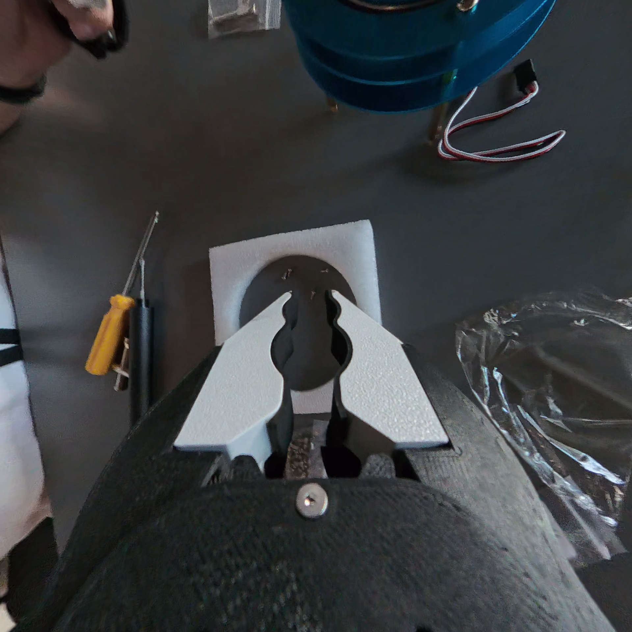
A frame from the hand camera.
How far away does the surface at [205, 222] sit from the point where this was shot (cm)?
20.9 centimetres.
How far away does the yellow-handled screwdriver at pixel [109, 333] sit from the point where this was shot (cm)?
21.4 centimetres.
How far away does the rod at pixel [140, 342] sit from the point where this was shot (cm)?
20.7 centimetres.
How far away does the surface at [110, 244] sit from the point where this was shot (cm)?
23.5 centimetres.
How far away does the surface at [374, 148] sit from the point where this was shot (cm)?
17.5 centimetres.
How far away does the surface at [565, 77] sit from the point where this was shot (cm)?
14.8 centimetres.
